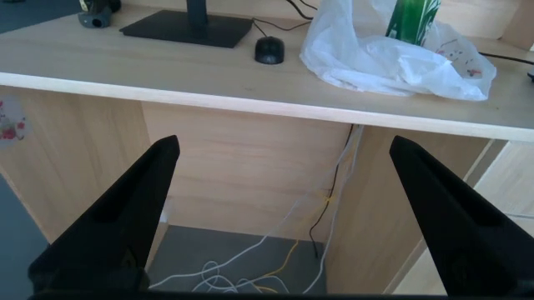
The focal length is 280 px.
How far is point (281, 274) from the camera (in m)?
1.095
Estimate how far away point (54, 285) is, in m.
0.061
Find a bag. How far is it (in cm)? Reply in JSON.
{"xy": [364, 62], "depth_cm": 36.8}
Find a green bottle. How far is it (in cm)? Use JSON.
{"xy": [414, 13], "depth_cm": 40.3}
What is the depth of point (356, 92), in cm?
37.9
